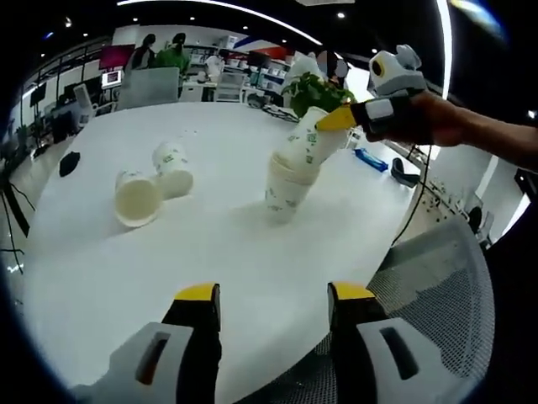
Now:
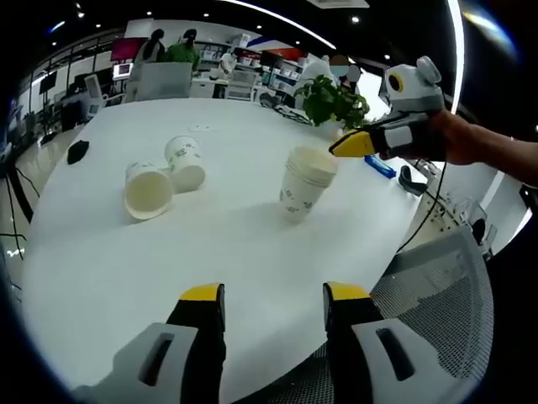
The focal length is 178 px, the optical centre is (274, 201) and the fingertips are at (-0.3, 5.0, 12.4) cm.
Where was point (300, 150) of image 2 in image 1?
[284, 148]
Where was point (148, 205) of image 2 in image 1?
[138, 213]
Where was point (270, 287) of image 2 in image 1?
[263, 288]
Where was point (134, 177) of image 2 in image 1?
[122, 186]
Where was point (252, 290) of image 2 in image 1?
[245, 292]
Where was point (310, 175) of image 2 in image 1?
[293, 173]
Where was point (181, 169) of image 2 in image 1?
[169, 175]
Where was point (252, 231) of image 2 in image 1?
[241, 232]
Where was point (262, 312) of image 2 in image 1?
[257, 314]
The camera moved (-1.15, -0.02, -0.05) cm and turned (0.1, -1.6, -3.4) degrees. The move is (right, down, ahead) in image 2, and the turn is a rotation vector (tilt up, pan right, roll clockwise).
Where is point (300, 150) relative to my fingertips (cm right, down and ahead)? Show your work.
Same point in image 1: (284, 148)
Lens distortion: small
With the camera's turn undone = (284, 148) rotated by (-0.1, 1.6, 3.4) degrees = (292, 149)
Shift in x = 292 − 300 = -8 px, too small to triangulate
Depth ≈ 25.9 cm
Right of the camera ≈ 4.0 cm
Down from the camera ≈ -7.8 cm
From the fingertips = (right, down, depth) − fingertips = (4.0, -7.8, 25.9) − (-0.3, 5.0, 12.4) = (4.3, -12.8, 13.5) cm
Would closing now pinch that exact spot? no
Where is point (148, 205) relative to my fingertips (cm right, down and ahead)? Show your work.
Same point in image 1: (138, 213)
Lens distortion: too large to triangulate
Depth ≈ 20.6 cm
Right of the camera ≈ -17.8 cm
Down from the camera ≈ 0.6 cm
From the fingertips = (right, down, depth) − fingertips = (-17.8, 0.6, 20.6) − (-0.3, 5.0, 12.4) = (-17.5, -4.4, 8.2) cm
Would closing now pinch that exact spot? no
